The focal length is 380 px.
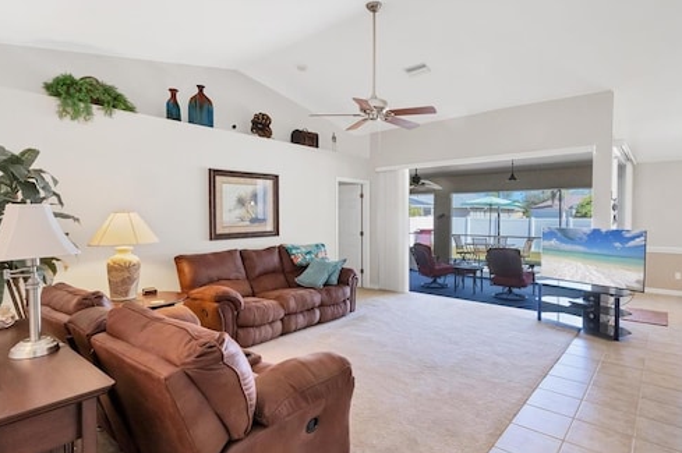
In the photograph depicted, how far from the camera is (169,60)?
440cm

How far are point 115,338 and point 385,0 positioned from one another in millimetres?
3354

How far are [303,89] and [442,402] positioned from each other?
4.46 metres

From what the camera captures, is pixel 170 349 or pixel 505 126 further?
pixel 505 126

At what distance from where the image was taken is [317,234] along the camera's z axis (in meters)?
6.01

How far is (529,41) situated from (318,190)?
3533mm

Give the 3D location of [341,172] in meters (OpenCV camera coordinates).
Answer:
(0.02, -0.94, 6.34)

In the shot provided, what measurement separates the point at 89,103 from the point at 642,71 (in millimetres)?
5463

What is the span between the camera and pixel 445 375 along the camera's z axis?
10.5ft

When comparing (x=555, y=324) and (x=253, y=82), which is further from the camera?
(x=253, y=82)

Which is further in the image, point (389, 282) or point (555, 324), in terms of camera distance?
point (389, 282)

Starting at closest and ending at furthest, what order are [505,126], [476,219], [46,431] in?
[46,431]
[505,126]
[476,219]

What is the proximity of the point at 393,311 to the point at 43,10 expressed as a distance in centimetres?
473

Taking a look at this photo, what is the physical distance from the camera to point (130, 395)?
5.58ft

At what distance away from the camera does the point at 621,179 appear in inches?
237

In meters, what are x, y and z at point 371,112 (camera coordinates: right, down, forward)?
(0.30, -1.10, 3.51)

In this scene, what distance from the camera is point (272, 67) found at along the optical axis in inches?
198

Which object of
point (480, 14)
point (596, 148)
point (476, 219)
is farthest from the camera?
point (476, 219)

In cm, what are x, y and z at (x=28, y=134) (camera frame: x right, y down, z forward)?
(-273, -82, 346)

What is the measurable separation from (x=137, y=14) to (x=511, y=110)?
14.6ft

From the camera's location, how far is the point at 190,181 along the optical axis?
4.54 meters

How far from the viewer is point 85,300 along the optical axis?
7.74 ft

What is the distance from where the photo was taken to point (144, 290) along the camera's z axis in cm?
388
